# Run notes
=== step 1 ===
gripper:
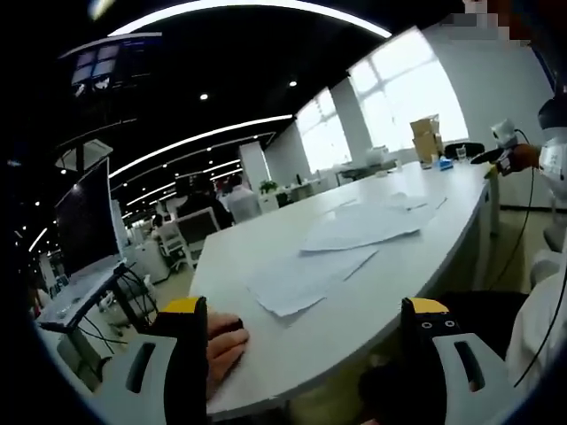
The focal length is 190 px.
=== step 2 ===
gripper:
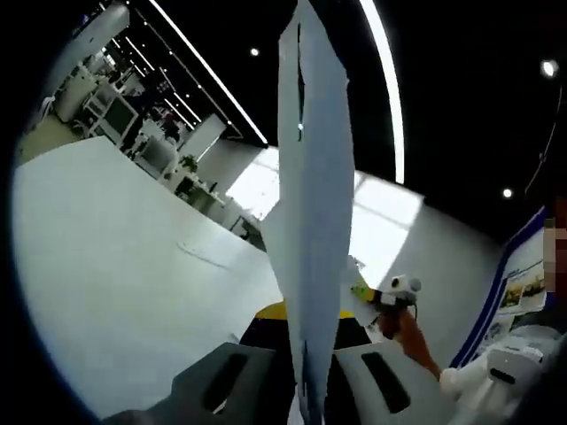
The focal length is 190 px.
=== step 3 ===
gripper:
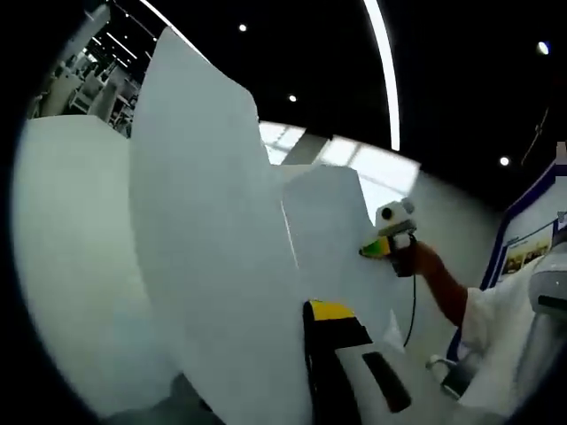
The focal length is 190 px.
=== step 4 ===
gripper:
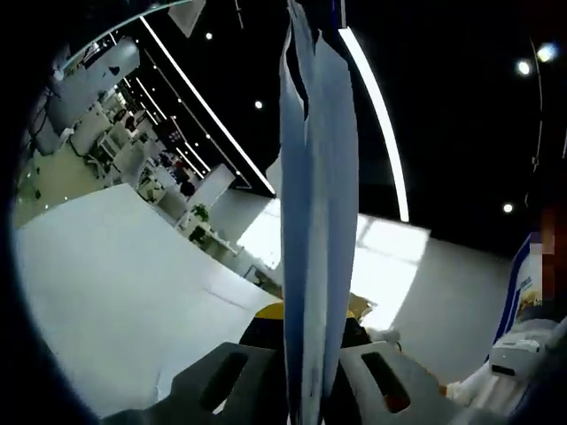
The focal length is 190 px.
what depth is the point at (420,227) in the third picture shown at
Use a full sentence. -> The point at (420,227) in the third picture shown lies at roughly 83.8 in from the camera.
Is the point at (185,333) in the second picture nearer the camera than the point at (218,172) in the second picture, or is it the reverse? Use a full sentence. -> Weighing the point at (185,333) in the second picture against the point at (218,172) in the second picture for camera distance, the nearer is the point at (185,333) in the second picture.
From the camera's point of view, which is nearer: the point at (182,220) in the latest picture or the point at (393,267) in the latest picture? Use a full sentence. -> The point at (182,220) in the latest picture and the point at (393,267) in the latest picture differ in depth, and the closer of them is the point at (182,220) in the latest picture.
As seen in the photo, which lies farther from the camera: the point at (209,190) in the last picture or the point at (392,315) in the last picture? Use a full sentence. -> Ranking the point at (209,190) in the last picture and the point at (392,315) in the last picture by depth, the farther comes out as the point at (209,190) in the last picture.
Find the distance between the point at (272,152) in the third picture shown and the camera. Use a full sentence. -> The distance between the lens and the point at (272,152) in the third picture shown is 153.7 in.
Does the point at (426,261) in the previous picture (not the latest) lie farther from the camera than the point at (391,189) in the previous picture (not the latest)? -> No.
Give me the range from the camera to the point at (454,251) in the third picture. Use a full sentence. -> The camera is separated from the point at (454,251) in the third picture by 69.3 in.
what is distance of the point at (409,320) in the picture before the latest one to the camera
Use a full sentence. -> From the lens, the point at (409,320) in the picture before the latest one is about 64.4 in away.
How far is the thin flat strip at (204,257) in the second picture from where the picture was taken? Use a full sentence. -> The distance from the camera to the thin flat strip at (204,257) in the second picture is 19.4 in.
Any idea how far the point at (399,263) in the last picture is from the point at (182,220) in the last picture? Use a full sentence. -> The segment joining the point at (399,263) in the last picture and the point at (182,220) in the last picture has a length of 121.1 in.
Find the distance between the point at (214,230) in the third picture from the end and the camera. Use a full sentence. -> The z-distance from the camera to the point at (214,230) in the third picture from the end is 35.9 in.
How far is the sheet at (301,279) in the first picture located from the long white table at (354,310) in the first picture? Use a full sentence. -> In the real scene, the sheet at (301,279) in the first picture and the long white table at (354,310) in the first picture are separated by 5.3 in, point to point.
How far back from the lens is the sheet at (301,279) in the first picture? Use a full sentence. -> The sheet at (301,279) in the first picture is at a depth of 13.0 in.
